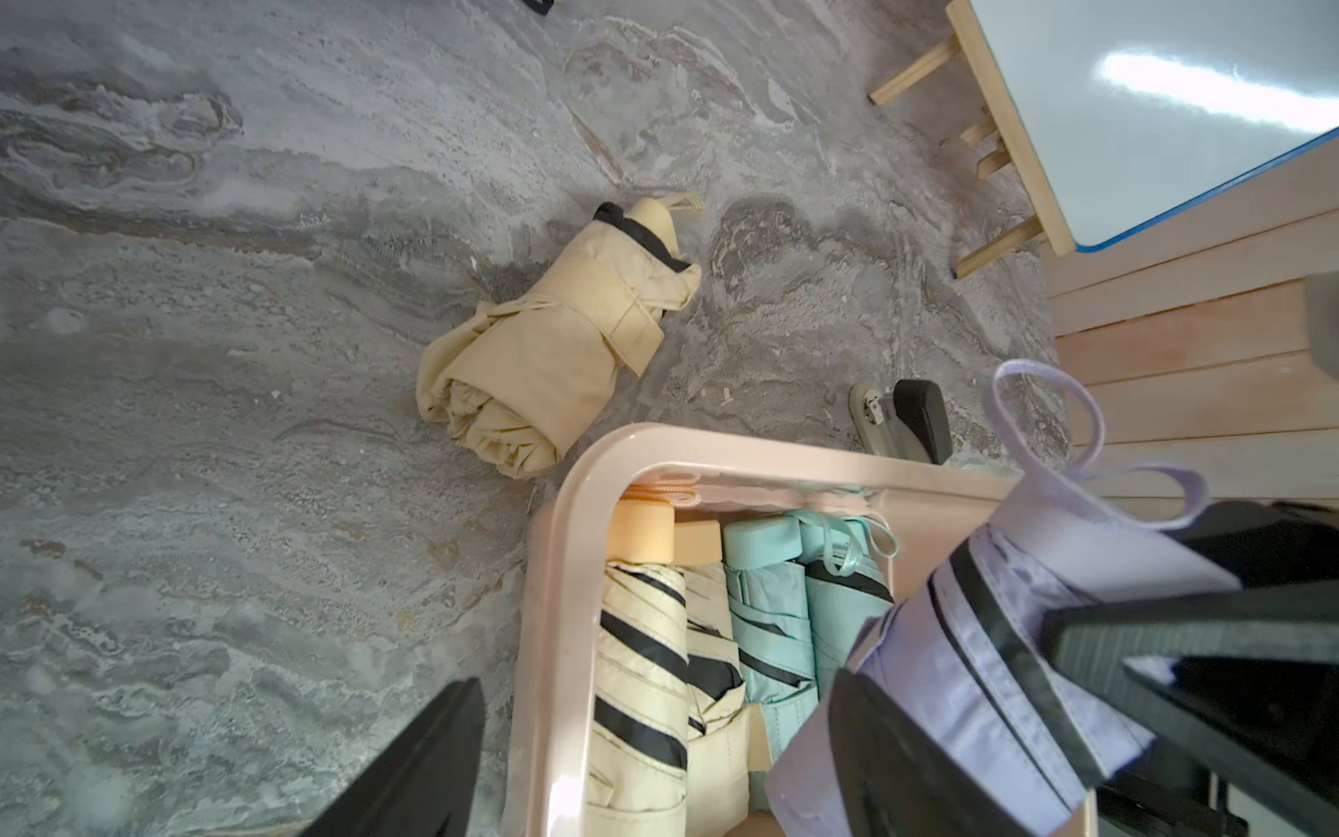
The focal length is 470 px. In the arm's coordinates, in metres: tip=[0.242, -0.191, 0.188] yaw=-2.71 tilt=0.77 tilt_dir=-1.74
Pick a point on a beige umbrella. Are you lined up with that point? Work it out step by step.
Beige umbrella: at (518, 376)
Going straight down, the gripper lands at: (599, 650)
Gap right in the picture ≈ -0.006 m
Gap up in the picture ≈ 0.088 m
Picture right, in the arm's axes = (cos(yaw), sin(yaw)) = (cos(-2.71), sin(-2.71)) = (-0.908, -0.418)
Picture up, in the arm's axes = (-sin(yaw), cos(yaw)) = (0.418, -0.908)
Move = gap right × picture right + gap up × picture up = -0.006 × (-0.908, -0.418) + 0.088 × (0.418, -0.908) = (0.042, -0.077) m
Target = tip + move = (0.242, -0.191) + (0.042, -0.077) = (0.284, -0.268) m
Length of the move = √(0.042² + (-0.077)²) = 0.088 m
Lined up (within 0.02 m)? 0.088 ≥ 0.02, so no
